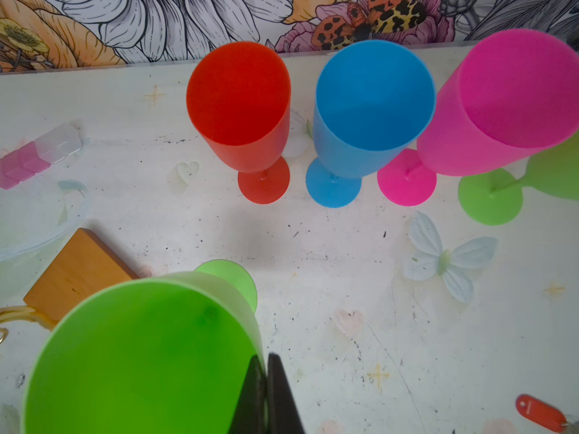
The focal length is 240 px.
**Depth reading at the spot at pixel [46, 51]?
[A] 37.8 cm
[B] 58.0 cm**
A

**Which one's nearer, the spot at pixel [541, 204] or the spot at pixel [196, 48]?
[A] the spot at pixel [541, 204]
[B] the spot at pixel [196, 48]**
A

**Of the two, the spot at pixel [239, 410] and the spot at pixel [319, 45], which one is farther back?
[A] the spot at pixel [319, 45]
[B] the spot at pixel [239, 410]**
A

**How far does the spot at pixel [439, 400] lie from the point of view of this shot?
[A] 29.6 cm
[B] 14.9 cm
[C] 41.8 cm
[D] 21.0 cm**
A

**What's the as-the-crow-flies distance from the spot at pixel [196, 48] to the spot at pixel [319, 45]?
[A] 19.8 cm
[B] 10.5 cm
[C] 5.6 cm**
A

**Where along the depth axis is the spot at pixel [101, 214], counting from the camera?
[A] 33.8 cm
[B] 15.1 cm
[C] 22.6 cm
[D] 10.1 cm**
A

